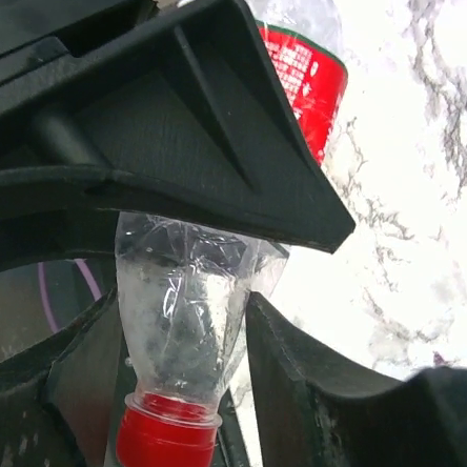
> How much space is there between your fingertips and the round red plastic screw cap? No need to be exact. Spell it out.
five centimetres
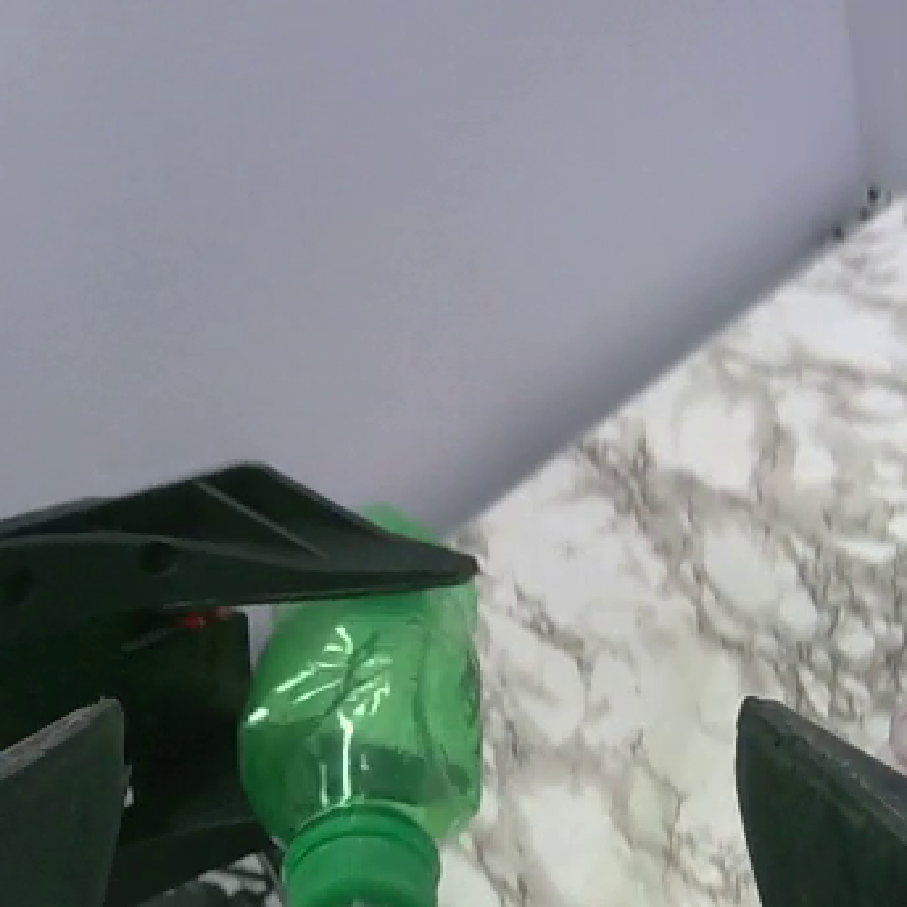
> How much space is there between your fingertips and the green cap located at (362,868)? No need to be exact. Spell it out.
six centimetres
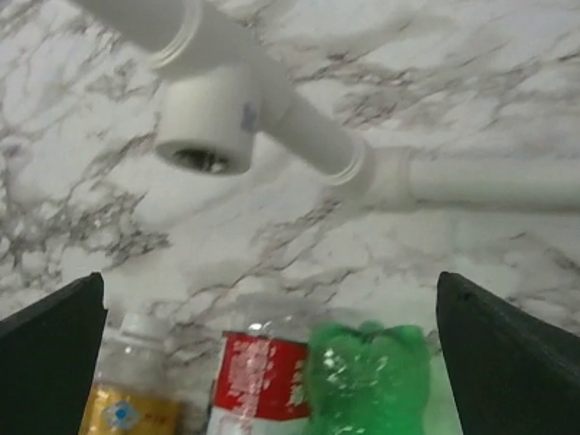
> How much space is there between your fingertips and the bottle located at (367,376)? No need to be exact. Spell it out.
twelve centimetres
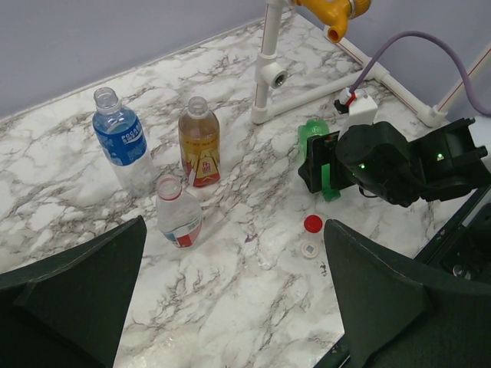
> How much space is there between your fingertips and the round red plastic screw cap? No need to be exact. Spell it out.
forty-one centimetres
